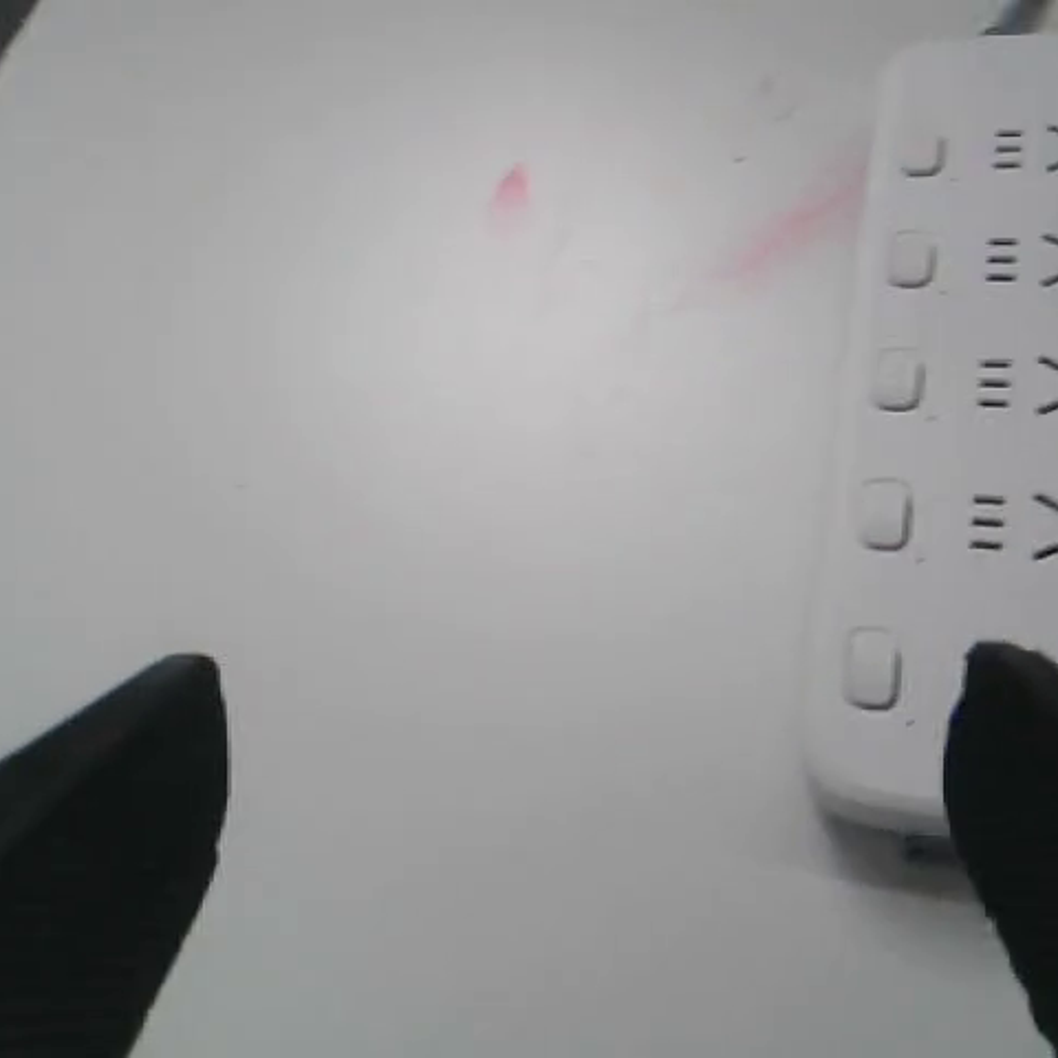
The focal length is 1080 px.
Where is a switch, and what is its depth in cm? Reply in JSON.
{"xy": [871, 651], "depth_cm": 25.8}
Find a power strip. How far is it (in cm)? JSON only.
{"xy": [973, 523], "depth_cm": 26.6}
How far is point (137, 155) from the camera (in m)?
0.460
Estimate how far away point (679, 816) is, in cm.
28.2
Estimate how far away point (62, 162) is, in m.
0.469
